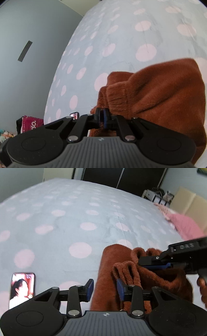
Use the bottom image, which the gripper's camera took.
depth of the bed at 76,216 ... 0.492m
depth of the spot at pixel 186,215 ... 1.115m
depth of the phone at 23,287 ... 0.201m
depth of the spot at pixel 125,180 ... 1.954m
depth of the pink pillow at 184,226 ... 0.797m
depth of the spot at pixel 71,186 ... 0.917m
